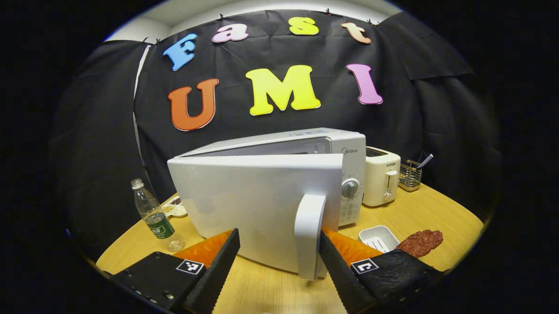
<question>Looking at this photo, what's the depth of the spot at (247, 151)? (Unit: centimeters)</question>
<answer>28.1cm</answer>
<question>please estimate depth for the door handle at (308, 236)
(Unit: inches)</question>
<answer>4.5in</answer>
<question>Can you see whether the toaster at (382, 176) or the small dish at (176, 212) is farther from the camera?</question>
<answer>The small dish</answer>
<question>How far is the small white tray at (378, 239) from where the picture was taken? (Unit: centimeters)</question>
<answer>23.2cm</answer>
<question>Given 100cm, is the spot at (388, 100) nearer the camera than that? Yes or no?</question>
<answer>Yes</answer>
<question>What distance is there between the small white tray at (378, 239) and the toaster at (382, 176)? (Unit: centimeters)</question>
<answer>18.2cm</answer>
